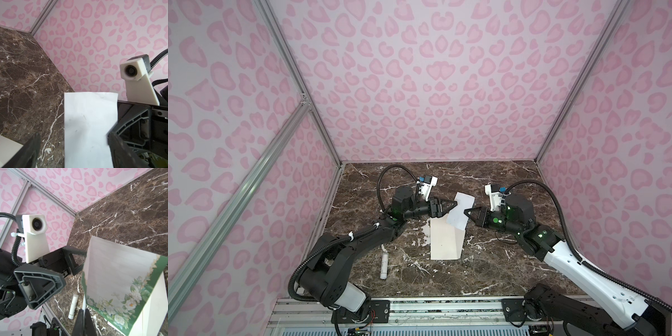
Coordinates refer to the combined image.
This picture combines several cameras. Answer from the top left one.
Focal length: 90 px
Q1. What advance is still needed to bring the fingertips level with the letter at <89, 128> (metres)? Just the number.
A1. 0.017

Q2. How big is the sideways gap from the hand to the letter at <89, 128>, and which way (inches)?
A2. 0.7 right

